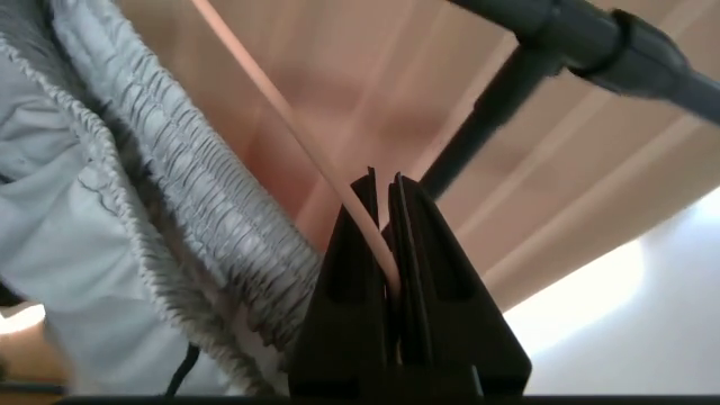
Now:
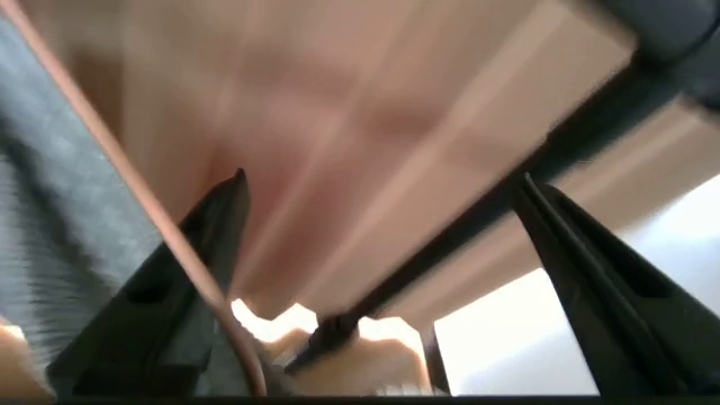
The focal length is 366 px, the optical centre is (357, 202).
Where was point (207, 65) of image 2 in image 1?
[238, 79]
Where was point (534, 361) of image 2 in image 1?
[563, 363]
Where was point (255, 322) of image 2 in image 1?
hidden
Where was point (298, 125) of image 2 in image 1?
[318, 129]
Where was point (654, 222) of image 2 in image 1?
[679, 216]
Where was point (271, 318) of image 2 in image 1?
hidden
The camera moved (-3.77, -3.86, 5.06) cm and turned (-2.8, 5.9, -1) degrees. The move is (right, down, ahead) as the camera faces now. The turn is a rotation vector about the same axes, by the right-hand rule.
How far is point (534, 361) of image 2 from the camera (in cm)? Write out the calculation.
Match in image 1: (563, 363)
Lens distortion: small
Without the rotation = (563, 363) rotated by (2.8, -5.9, 1) degrees = (510, 338)
Disparity in x = 510 − 534 = -24 px
Pixels from centre = 510 − 357 = 153 px
Depth = (focal length × move right − pixels from centre × move ahead) / disparity = (366 × (-3.77) − 153 × 5.06) / (-24) = (-1379.82 − 774.18) / (-24) = -2154 / (-24) = 89.8 cm
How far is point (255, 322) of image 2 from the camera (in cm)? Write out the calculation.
Match in image 1: hidden, so can't triangulate
Depth by eye ≈ 103.5 cm
